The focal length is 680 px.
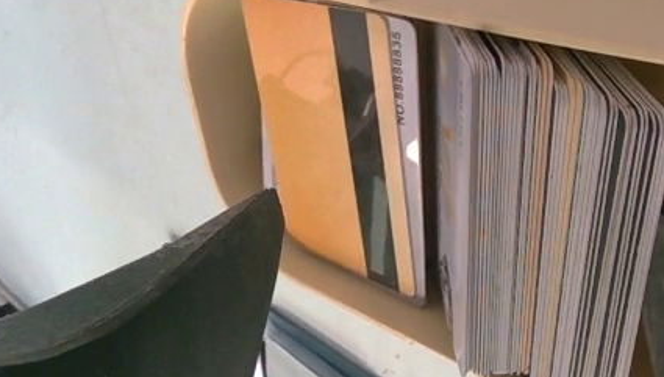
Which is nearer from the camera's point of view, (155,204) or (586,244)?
(586,244)

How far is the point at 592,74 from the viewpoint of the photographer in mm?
125

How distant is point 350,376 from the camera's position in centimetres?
31.7

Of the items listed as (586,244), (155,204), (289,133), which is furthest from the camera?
(155,204)

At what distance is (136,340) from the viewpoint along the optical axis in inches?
3.47

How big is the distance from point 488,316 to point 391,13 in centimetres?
7.7

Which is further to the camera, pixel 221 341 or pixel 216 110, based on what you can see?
pixel 216 110

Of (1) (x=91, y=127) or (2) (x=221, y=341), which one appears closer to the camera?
(2) (x=221, y=341)

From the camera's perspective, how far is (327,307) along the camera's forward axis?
31.2 cm

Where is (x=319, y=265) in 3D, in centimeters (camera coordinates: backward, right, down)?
(-22.4, -0.3, 2.4)

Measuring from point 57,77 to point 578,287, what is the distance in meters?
0.340

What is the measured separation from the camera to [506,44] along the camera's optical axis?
0.439 feet

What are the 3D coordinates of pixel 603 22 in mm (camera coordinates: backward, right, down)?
(-121, 52, -32)

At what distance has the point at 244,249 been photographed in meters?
0.128

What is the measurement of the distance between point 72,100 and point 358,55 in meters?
0.280

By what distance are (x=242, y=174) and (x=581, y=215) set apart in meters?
0.127

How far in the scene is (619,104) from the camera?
0.391 ft

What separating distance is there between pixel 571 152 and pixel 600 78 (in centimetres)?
1.6

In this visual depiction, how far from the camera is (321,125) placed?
19.2cm

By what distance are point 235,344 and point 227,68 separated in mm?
112

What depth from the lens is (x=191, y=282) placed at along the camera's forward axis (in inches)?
4.08

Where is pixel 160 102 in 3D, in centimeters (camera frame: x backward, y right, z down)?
(-33.4, -7.9, -4.1)

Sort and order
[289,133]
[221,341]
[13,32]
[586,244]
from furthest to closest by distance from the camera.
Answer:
[13,32], [289,133], [586,244], [221,341]
